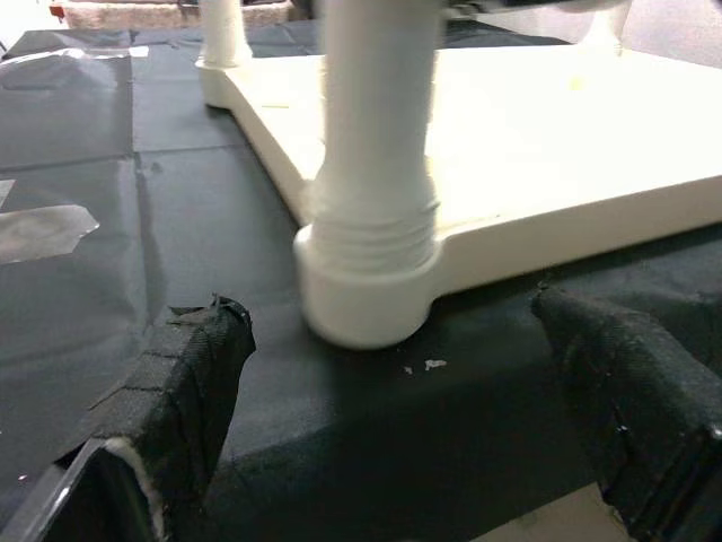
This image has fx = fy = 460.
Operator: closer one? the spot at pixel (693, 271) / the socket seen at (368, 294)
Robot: The socket seen at (368, 294) is closer to the camera.
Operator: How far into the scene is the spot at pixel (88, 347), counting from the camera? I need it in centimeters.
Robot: 18.1 centimeters.
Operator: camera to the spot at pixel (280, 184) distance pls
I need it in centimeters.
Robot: Around 28.7 centimeters.
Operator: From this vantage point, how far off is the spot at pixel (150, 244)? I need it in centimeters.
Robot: The depth is 24.2 centimeters.
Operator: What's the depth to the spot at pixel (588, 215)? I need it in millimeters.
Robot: It's 204 millimeters away.
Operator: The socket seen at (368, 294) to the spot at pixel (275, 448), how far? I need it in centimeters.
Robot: About 6.0 centimeters apart.
